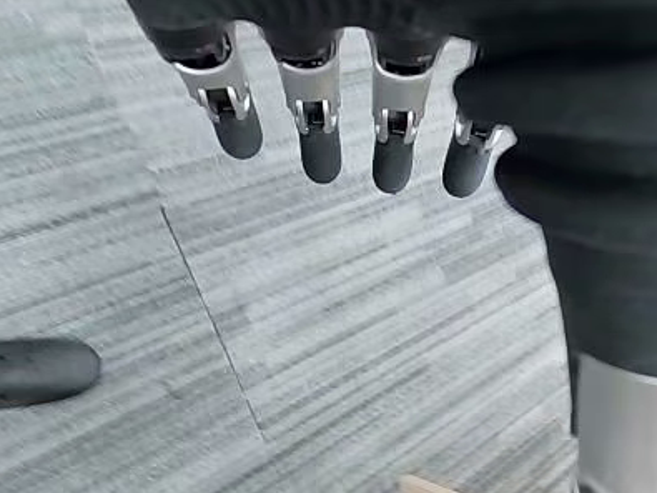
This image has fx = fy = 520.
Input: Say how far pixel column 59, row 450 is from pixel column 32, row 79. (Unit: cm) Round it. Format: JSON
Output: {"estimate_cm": 38}
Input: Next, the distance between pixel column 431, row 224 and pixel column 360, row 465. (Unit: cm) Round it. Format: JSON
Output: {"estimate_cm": 36}
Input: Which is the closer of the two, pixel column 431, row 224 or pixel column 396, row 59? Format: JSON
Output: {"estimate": "pixel column 396, row 59"}
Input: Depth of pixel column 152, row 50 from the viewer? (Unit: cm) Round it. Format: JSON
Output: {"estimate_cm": 64}
